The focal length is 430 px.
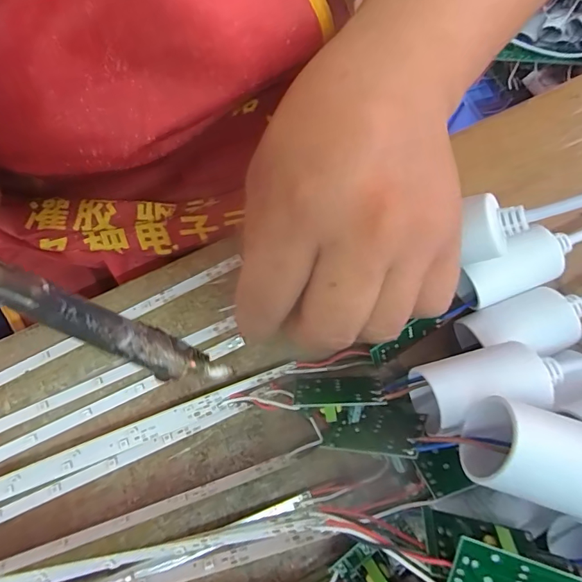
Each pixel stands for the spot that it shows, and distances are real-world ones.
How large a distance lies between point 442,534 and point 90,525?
14.0cm

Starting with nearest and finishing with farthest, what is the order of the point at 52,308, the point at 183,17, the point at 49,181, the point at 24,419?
the point at 52,308 < the point at 183,17 < the point at 24,419 < the point at 49,181

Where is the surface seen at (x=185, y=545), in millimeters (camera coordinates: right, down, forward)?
(-36, 86, 150)

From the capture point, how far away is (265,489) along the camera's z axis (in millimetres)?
191

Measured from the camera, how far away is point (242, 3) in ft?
0.586

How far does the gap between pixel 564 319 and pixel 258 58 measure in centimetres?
18.0

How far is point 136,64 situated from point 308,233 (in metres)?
0.115

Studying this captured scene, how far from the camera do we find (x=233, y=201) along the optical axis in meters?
0.286

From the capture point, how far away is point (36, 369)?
0.200 meters

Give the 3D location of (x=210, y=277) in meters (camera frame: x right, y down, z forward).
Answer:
(-0.041, -0.007, 0.214)

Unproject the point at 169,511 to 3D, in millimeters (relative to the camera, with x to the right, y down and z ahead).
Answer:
(-52, 92, 185)

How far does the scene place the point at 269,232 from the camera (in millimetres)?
143

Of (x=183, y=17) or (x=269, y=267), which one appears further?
(x=183, y=17)

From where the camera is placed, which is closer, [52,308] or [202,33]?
[52,308]

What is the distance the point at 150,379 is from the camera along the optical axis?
200 millimetres

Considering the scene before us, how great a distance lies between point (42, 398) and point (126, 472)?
2.09 inches

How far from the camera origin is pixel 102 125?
7.24 inches

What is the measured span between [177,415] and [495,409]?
5.12 inches

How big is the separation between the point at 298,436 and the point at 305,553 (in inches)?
1.80

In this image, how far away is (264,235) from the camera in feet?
0.475

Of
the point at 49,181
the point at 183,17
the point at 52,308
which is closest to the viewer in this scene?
the point at 52,308

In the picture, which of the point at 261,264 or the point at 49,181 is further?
the point at 49,181

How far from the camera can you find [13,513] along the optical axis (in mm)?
184
